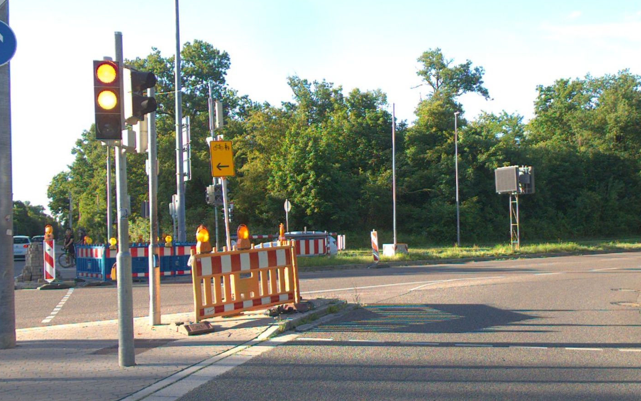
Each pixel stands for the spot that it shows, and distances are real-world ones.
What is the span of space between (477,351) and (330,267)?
17372 mm

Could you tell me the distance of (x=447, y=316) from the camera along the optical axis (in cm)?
1220

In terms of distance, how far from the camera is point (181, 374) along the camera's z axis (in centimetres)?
765

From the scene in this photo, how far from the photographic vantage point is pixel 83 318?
12.9 metres

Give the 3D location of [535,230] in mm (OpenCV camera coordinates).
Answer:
(19298, 2489, 65143)

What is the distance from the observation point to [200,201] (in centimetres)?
6729

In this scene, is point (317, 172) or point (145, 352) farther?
point (317, 172)

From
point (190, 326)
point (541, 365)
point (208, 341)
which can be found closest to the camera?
point (541, 365)

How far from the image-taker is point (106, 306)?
15.1 metres

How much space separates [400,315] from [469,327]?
163 cm

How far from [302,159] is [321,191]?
2.78 m

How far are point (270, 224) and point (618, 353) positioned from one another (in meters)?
51.4

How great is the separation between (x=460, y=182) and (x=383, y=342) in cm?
5404

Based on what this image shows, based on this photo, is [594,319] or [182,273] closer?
[594,319]

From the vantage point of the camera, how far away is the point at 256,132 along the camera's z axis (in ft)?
203

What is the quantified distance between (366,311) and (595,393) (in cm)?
649

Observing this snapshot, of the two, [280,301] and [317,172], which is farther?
[317,172]

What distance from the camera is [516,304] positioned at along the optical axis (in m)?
13.7

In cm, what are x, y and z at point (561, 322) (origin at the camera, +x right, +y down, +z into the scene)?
(382, 184, 1149)

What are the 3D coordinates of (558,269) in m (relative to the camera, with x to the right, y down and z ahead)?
(7.94, 2.18, 24.24)

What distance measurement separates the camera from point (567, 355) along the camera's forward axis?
858 centimetres

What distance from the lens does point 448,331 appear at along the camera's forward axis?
34.5 ft

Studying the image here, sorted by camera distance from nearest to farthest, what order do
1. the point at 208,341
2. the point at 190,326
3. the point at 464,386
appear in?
the point at 464,386
the point at 208,341
the point at 190,326
